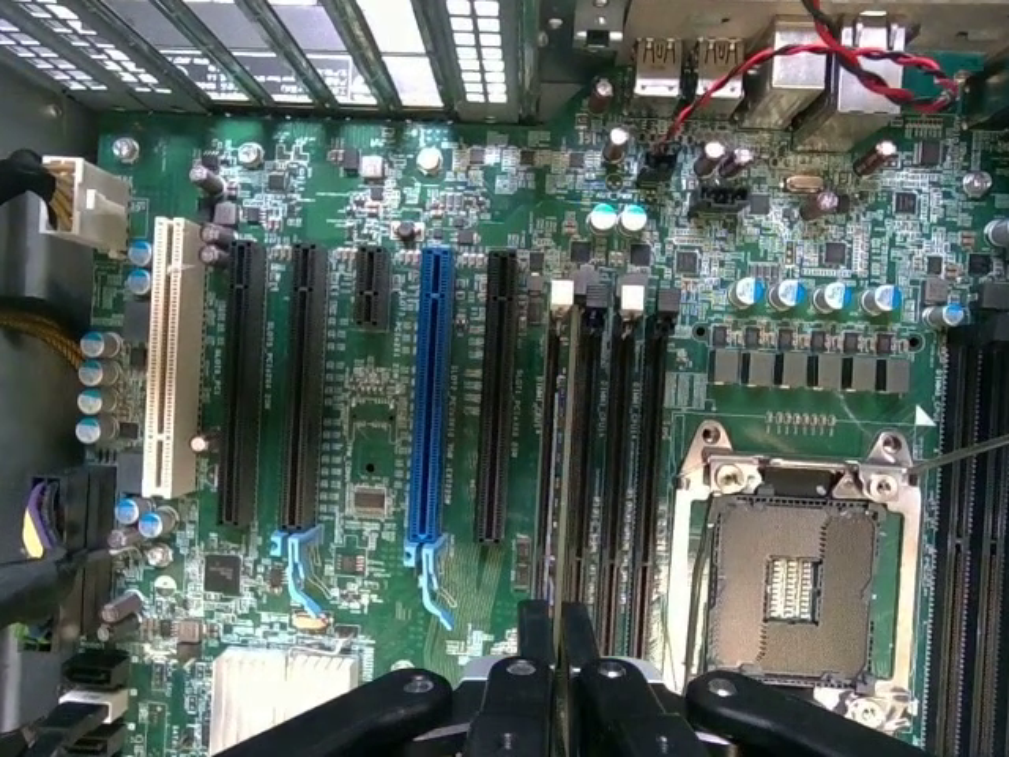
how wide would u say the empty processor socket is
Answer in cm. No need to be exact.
5 cm

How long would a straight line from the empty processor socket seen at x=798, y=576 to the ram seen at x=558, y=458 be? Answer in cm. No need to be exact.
They're about 8 cm apart.

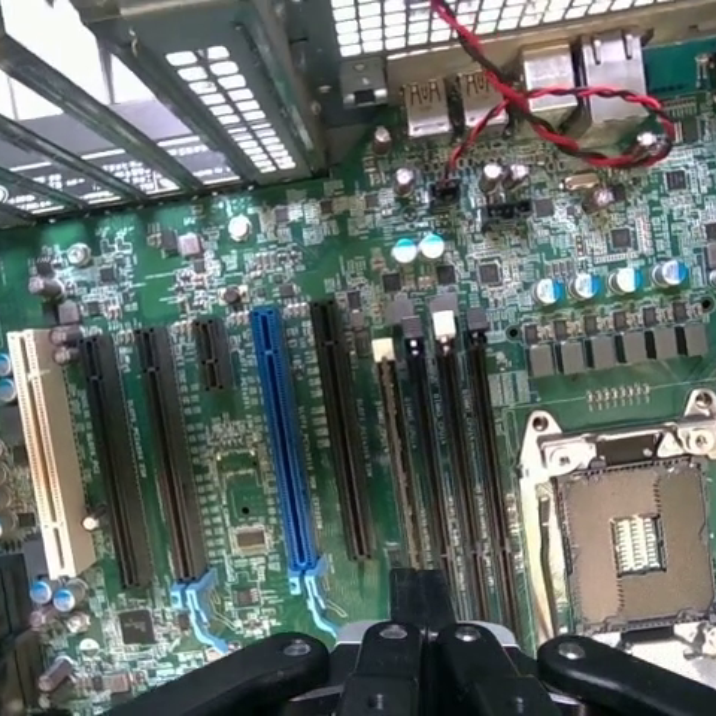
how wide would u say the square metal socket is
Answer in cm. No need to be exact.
4 cm

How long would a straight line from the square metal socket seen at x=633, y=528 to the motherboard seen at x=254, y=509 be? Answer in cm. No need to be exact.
They're about 13 cm apart.

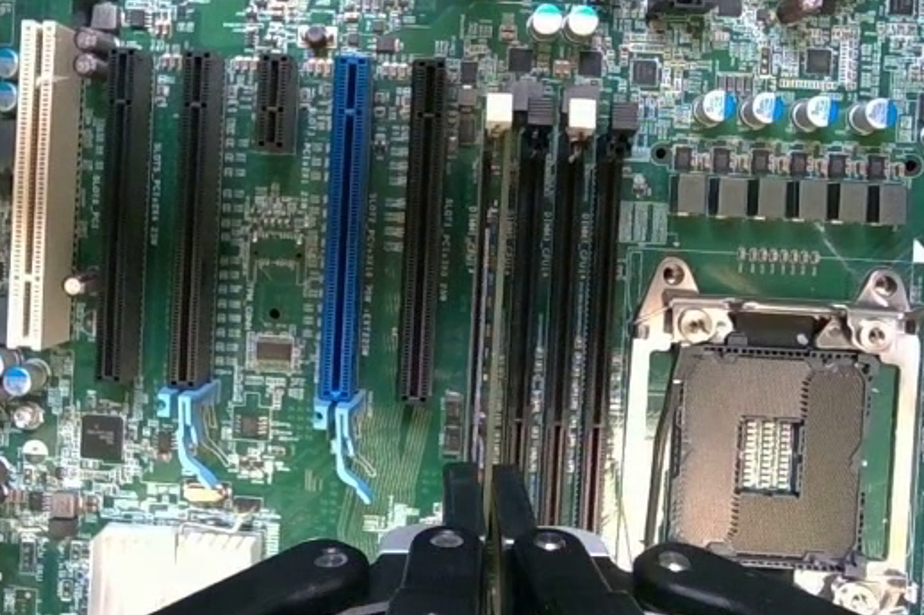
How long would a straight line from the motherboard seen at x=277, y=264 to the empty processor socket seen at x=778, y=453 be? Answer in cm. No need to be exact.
They're about 15 cm apart.

